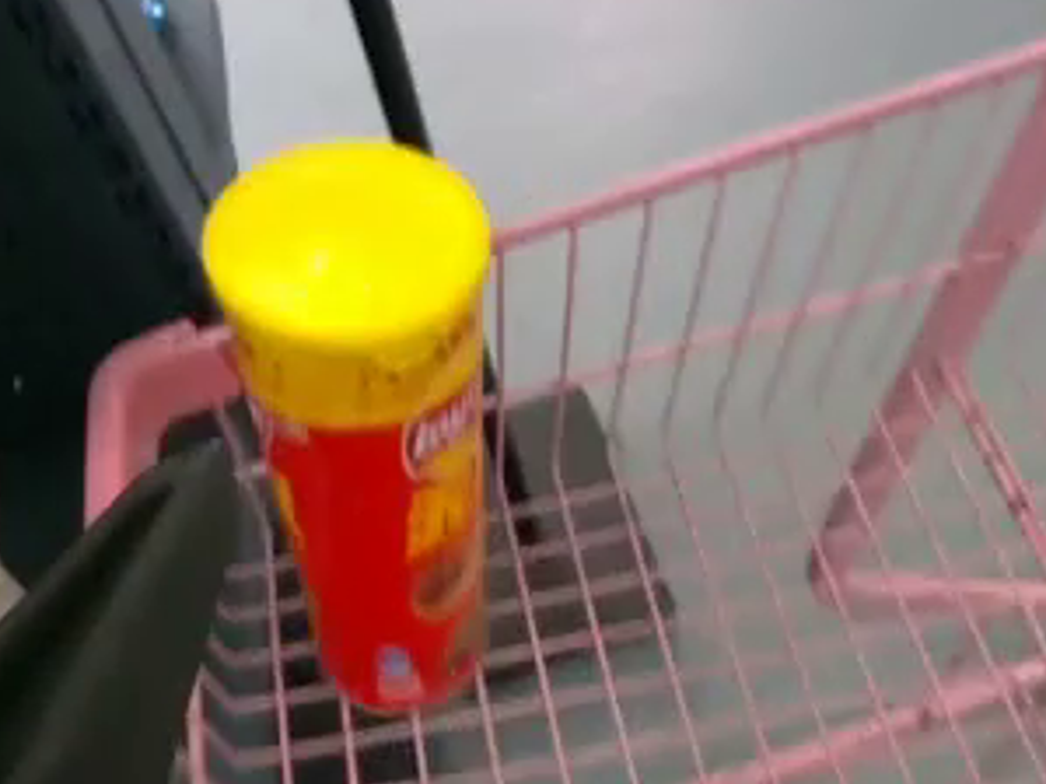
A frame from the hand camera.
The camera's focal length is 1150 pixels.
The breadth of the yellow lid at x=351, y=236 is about 6.2cm.
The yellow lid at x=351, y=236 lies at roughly 27.3cm from the camera.
